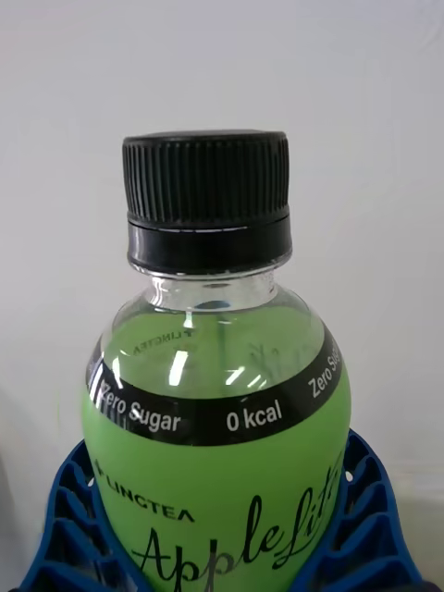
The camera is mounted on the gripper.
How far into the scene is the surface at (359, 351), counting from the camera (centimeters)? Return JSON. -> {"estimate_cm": 22.1}
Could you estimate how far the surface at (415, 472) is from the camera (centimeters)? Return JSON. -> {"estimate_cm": 23.5}
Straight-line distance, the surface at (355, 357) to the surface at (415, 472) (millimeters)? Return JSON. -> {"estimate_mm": 90}
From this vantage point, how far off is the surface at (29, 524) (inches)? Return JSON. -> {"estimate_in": 26.3}
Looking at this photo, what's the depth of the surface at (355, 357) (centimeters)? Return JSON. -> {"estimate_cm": 22.4}
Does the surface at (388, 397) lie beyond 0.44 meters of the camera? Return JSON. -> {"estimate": false}
